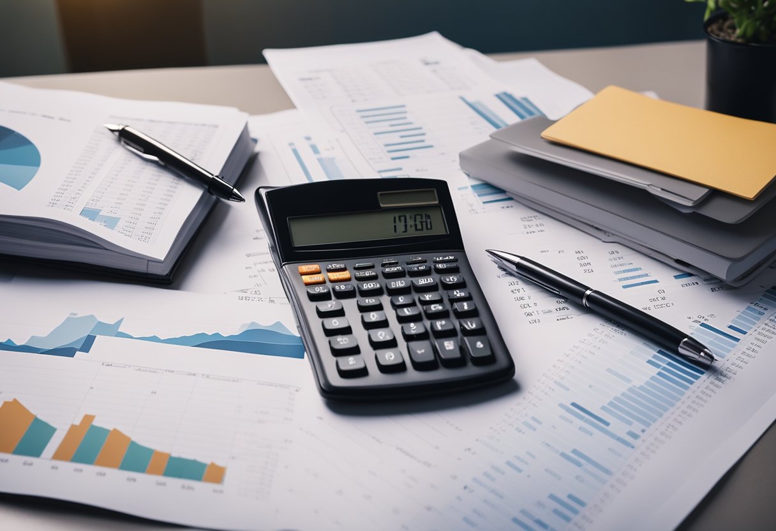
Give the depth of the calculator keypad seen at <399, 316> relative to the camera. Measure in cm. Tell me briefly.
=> Depth: 55.2 cm.
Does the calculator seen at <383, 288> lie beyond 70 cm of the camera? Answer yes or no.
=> no
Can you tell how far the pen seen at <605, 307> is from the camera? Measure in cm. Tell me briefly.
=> Somewhere near 57.4 cm.
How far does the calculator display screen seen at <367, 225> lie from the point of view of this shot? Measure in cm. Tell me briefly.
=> About 60.3 cm from the camera.
